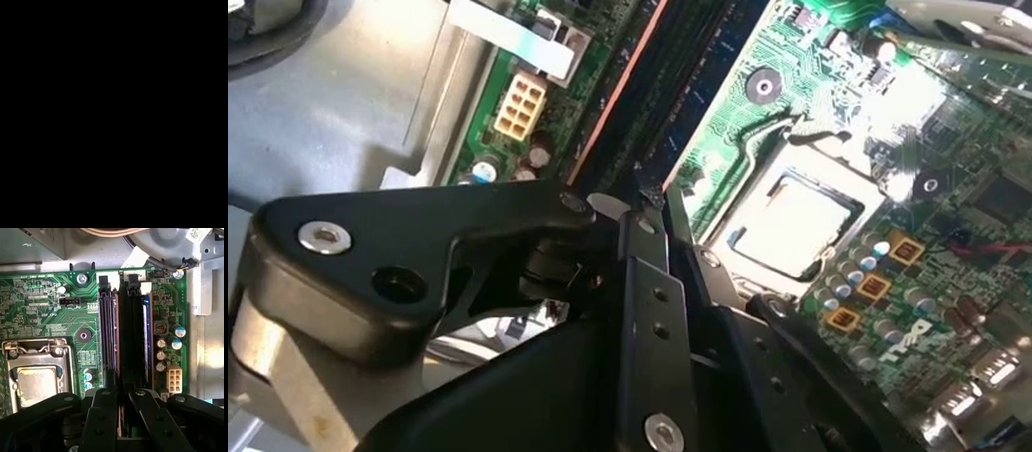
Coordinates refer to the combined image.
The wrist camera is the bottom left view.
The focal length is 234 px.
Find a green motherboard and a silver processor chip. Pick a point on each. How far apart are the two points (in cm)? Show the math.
Green motherboard: at (28, 300), depth ≈ 17.7 cm
Silver processor chip: at (38, 384), depth ≈ 18.1 cm
Difference across the image ≈ 6.6 cm
Depth difference = 18.1 - 17.7 = 0.4 cm
Distance = √(difference across the image² + depth difference²) = √(6.6² + 0.4²) = 6.6 cm
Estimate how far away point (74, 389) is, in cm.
18.4
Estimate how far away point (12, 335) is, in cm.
18.0
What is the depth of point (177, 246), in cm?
18.2
